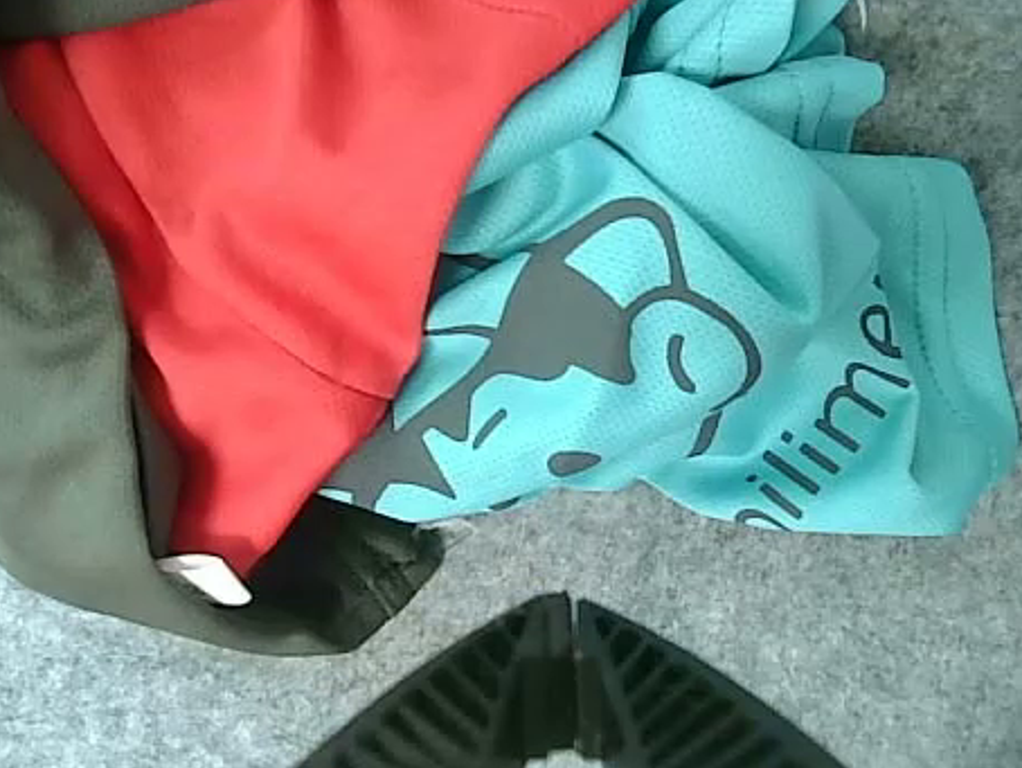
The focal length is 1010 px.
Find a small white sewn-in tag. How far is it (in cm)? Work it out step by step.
Position in the image: (210, 575)
Edge pixels: (177, 556), (250, 601)
Size in the image = sqrt((250 - 177)^2 + (601 - 556)^2) = 86 px
Physical size ≈ 1.6 cm
Distance from the camera = focal length * physical size / size in the image = 1010 * 1.6 / 86 = 18.8 cm
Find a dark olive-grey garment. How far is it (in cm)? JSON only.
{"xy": [30, 456], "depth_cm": 18.4}
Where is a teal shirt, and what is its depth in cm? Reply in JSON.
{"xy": [698, 300], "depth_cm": 17.8}
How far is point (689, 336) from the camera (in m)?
0.181
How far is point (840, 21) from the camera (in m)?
0.215
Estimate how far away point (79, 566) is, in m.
0.190
